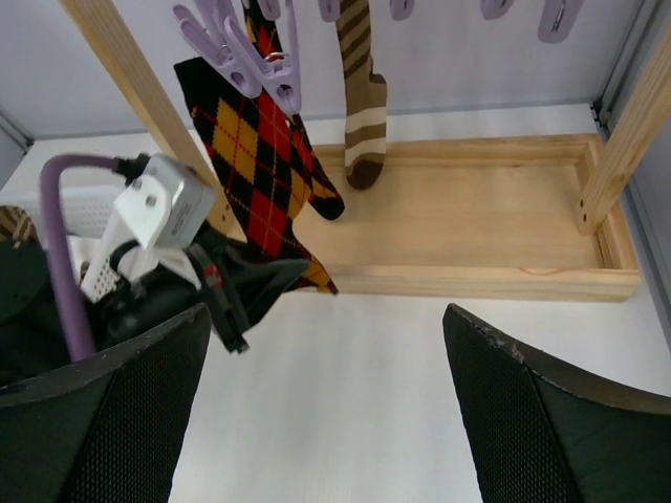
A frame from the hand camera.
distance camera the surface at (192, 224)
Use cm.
23.4 cm.
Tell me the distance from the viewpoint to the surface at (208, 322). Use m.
0.144 m.
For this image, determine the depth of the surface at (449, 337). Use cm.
14.1 cm.
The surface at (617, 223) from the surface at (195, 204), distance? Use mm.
487 mm.
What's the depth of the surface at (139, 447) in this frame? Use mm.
93 mm.
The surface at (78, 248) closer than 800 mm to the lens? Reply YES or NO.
YES.
